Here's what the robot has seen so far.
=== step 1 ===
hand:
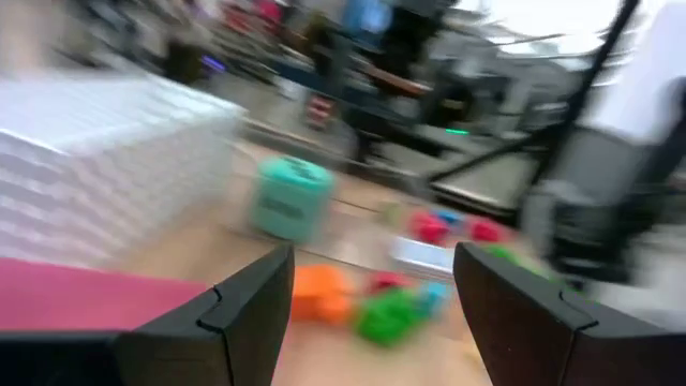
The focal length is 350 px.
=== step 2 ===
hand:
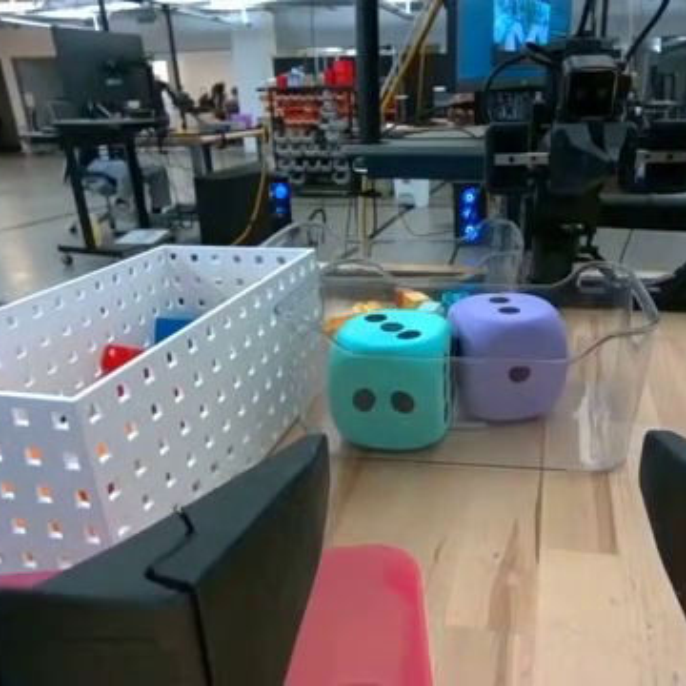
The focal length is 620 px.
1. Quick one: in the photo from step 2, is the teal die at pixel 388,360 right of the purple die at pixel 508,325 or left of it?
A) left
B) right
A
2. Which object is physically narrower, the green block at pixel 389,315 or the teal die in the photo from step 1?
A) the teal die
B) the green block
B
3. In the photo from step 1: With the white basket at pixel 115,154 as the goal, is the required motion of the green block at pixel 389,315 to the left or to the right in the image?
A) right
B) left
B
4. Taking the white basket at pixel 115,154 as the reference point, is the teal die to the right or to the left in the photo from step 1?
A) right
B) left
A
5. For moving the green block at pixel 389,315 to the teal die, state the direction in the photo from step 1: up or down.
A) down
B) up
B
